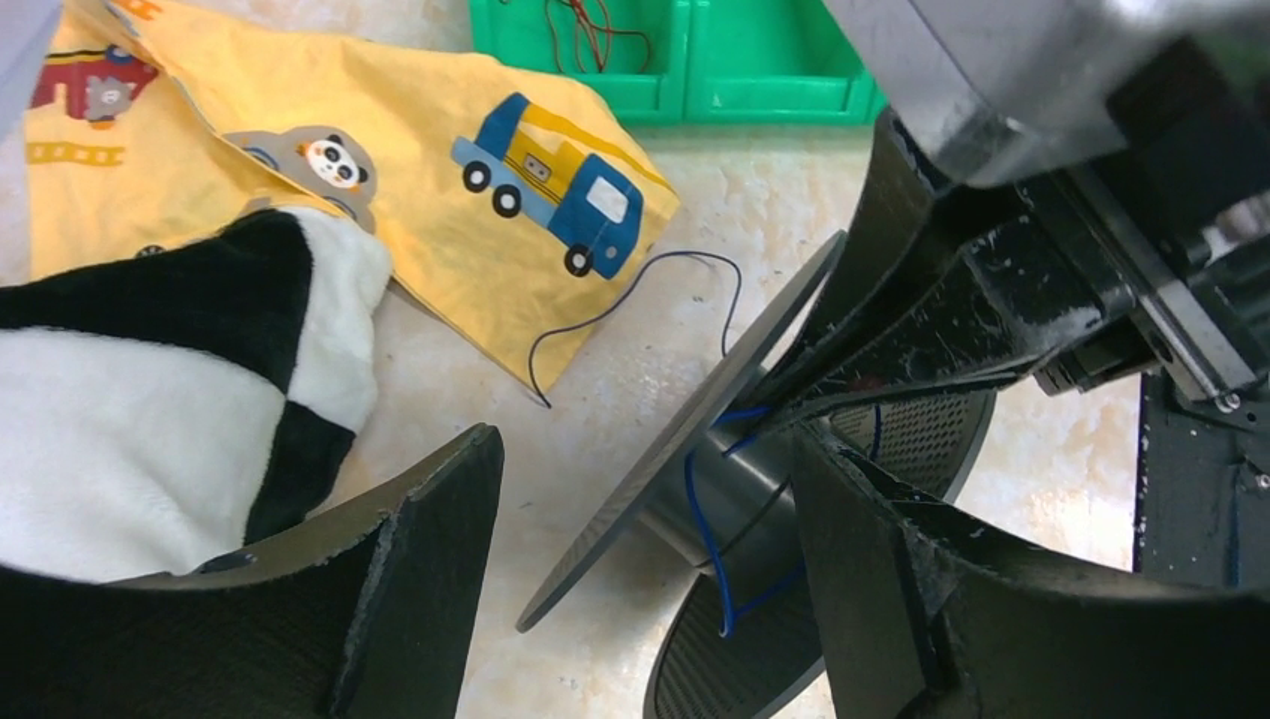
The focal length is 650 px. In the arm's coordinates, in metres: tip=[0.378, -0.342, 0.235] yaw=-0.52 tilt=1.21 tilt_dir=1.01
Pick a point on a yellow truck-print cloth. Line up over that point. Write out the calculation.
Yellow truck-print cloth: pixel (204, 119)
Spot straight below the gripper: (603, 524)
Error right in the image ≈ -0.217 m
Error up in the image ≈ 0.200 m
Image right, in the arm's axes = (cos(yaw), sin(yaw)) = (cos(-0.52), sin(-0.52)) = (0.868, -0.497)
Image up, in the arm's axes = (-sin(yaw), cos(yaw)) = (0.497, 0.868)
Move = error right × image right + error up × image up = -0.217 × (0.868, -0.497) + 0.200 × (0.497, 0.868) = (-0.089, 0.281) m
New position = tip + move = (0.378, -0.342) + (-0.089, 0.281) = (0.289, -0.061) m
Distance to move = √((-0.089)² + 0.281²) = 0.295 m
Lined up already (within 0.02 m)? 0.295 ≥ 0.02, so no
